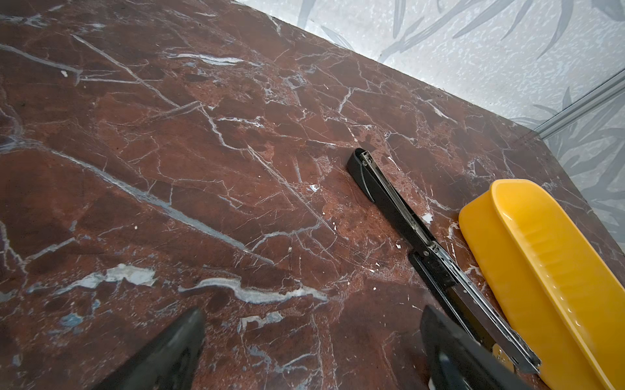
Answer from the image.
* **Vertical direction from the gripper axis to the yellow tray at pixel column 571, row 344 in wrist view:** Down
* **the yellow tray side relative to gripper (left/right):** Right
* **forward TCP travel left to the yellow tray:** 6.5cm
